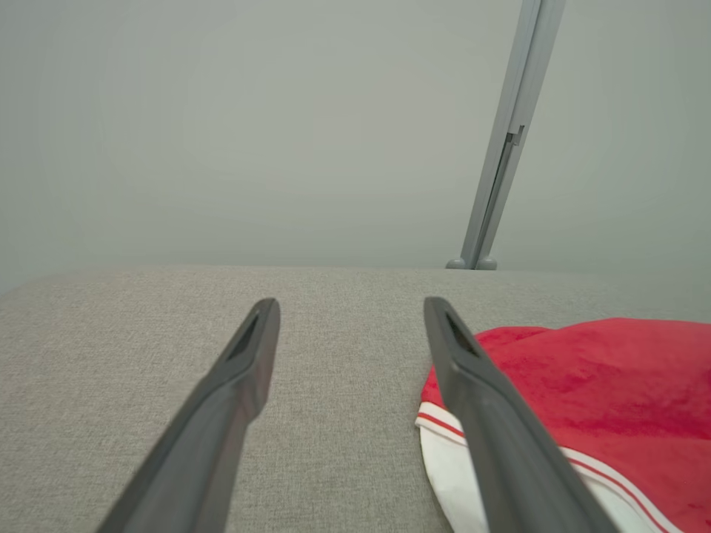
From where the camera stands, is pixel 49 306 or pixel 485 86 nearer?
pixel 49 306

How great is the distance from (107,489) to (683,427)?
33.4cm

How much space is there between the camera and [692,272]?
0.804m

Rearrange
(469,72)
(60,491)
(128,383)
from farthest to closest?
(469,72) → (128,383) → (60,491)

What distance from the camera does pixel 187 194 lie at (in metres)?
0.655

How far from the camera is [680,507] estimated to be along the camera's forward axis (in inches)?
6.68

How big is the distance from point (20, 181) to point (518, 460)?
33.41 inches

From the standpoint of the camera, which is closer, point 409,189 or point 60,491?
point 60,491

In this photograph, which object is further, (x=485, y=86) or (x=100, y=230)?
(x=100, y=230)

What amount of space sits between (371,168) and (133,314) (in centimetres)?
45.9

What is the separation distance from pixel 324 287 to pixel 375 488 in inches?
8.48

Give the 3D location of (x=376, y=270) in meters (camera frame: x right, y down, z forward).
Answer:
(0.025, 0.005, 0.422)

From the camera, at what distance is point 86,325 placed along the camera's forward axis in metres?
0.305

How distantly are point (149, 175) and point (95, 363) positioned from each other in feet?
1.533

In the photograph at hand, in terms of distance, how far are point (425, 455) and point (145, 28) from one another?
2.190ft

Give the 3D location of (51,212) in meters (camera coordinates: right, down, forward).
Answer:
(-0.549, -0.099, 0.649)

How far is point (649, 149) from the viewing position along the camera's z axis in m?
0.671

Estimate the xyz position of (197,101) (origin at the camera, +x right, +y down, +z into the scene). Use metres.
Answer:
(-0.252, -0.263, 0.588)

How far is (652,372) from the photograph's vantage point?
220 millimetres

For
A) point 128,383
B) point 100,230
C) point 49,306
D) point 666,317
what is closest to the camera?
point 128,383

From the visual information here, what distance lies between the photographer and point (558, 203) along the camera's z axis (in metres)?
0.716

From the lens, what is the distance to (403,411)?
9.28 inches

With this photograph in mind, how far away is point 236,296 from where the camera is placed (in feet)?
1.157
